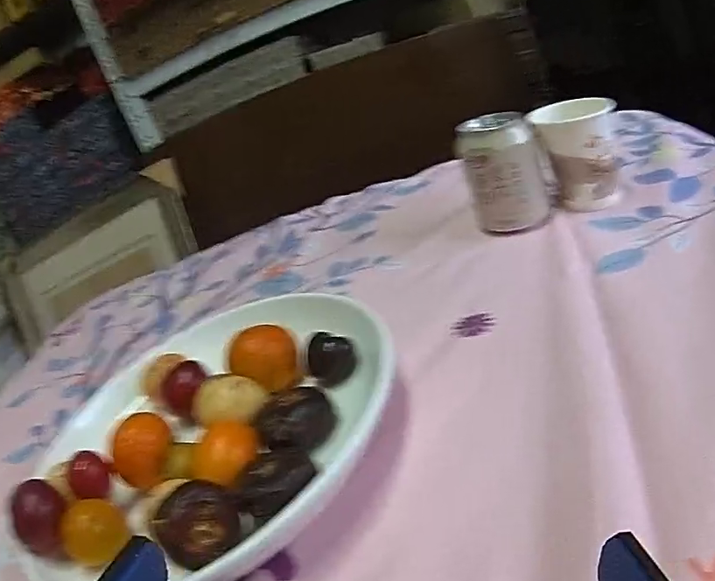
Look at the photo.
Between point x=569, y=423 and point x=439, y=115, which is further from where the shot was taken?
Looks like point x=439, y=115.
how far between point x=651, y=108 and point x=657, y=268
Roughly 84.0 cm.
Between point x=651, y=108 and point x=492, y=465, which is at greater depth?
Point x=651, y=108 is the more distant one.
